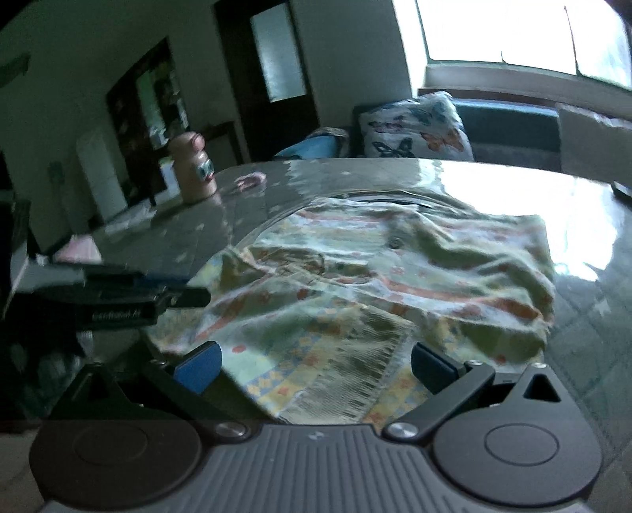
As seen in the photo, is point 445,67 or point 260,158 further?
point 260,158

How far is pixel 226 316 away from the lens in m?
0.226

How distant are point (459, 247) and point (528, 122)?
1.690m

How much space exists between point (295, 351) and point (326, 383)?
32 mm

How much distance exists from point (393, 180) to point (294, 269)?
292 mm

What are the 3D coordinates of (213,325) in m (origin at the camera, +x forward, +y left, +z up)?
(0.222, 0.082, -0.042)

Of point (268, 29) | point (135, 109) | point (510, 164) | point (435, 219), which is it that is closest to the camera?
point (435, 219)

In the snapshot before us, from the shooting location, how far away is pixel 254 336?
0.642 ft

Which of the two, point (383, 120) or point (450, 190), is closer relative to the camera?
point (450, 190)

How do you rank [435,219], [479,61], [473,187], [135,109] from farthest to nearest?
1. [135,109]
2. [479,61]
3. [473,187]
4. [435,219]

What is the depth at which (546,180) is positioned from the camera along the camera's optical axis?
0.380 m

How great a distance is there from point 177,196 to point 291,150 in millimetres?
1013

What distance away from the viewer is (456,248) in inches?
10.17

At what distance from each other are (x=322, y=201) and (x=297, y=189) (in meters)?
0.103

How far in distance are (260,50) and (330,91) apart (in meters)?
1.093

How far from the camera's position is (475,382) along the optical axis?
0.241 ft

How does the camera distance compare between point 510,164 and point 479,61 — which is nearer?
point 510,164

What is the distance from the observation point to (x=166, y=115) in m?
3.046

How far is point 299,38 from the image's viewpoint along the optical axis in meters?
1.738

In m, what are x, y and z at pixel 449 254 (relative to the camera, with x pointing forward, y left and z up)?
(0.258, -0.127, 0.017)

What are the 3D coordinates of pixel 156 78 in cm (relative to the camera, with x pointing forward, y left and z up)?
(276.5, 207.5, 252.8)

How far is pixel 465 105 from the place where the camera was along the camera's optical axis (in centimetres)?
139.3

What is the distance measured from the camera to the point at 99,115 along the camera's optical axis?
3.324m
